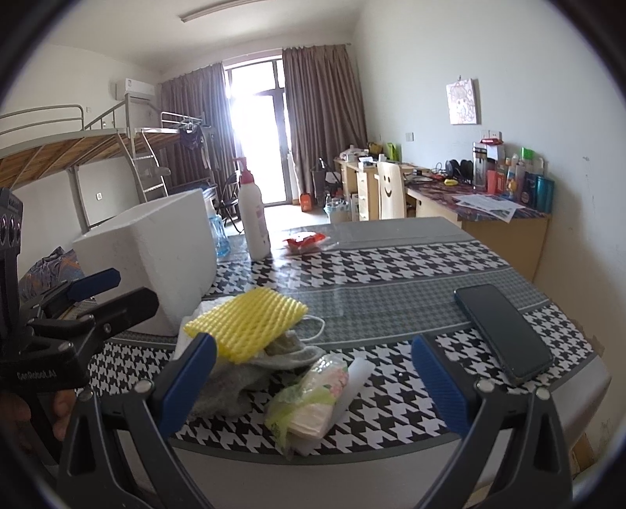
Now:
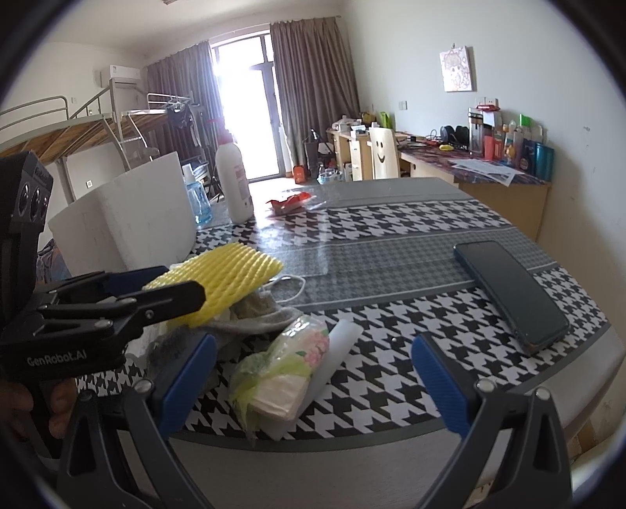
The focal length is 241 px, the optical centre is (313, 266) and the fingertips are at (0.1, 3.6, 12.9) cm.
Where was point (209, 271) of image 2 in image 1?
[246, 314]
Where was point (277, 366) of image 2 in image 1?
[309, 397]
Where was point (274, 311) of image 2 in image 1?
[300, 349]
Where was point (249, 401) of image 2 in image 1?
[288, 424]
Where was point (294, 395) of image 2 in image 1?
[323, 419]
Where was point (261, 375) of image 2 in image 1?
[296, 403]
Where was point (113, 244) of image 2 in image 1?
[145, 275]
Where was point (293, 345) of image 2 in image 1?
[320, 379]
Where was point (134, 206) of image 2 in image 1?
[164, 242]
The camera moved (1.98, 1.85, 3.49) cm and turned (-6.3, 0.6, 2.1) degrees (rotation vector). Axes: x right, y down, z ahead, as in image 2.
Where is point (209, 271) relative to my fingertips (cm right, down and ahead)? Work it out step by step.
Same point in image 1: (246, 314)
Lens distortion: too large to triangulate
Depth by eye ≈ 16.8 cm
Right of the camera ≈ -7.8 cm
Down from the camera ≈ 0.4 cm
From the fingertips = (right, down, depth) − fingertips = (-7.8, 0.4, 16.8) − (0.1, 3.6, 12.9) = (-7.9, -3.2, 3.9) cm
If I closed now, would that point be between the fingertips? no
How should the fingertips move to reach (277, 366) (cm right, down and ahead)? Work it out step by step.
Same point in image 1: (309, 397)
Lens distortion: large, but it has little effect on this depth
Without the rotation = (309, 397) rotated by (6.3, -0.6, -2.1) degrees = (311, 365)
Parallax in x = 311 − 277 = 34 px
Pixels from centre = 311 − 313 = -2 px
Depth = (focal length × move right − pixels from centre × move ahead) / parallax = (241 × 1.98 − (-2) × 3.49) / 34 = (477.18 − (-6.98)) / 34 = 484.16 / 34 = 14.2 cm
Right of the camera ≈ -2.3 cm
Down from the camera ≈ 6.3 cm
From the fingertips = (right, down, depth) − fingertips = (-2.3, 6.3, 14.2) − (0.1, 3.6, 12.9) = (-2.4, 2.7, 1.3) cm
If I closed now, would that point be between the fingertips? no
